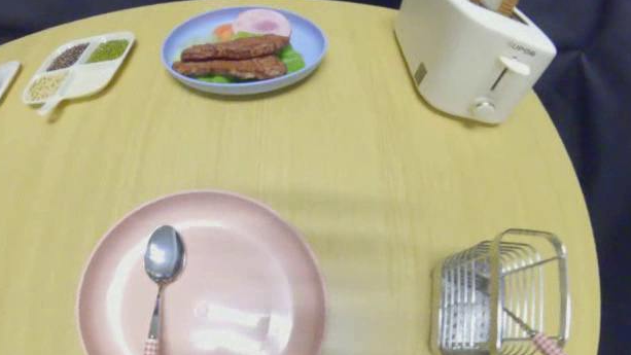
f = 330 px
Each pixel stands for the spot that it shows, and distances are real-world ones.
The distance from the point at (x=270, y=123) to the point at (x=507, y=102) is 29.2 cm.
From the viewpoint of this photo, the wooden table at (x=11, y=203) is 25.5 cm away.
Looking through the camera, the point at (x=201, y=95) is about 36.9 cm away.
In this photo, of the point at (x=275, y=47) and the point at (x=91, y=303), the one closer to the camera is the point at (x=91, y=303).
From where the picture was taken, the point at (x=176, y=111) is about 35.1 cm away.
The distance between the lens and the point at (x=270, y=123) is 35.5 cm.
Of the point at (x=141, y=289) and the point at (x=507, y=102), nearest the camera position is the point at (x=141, y=289).
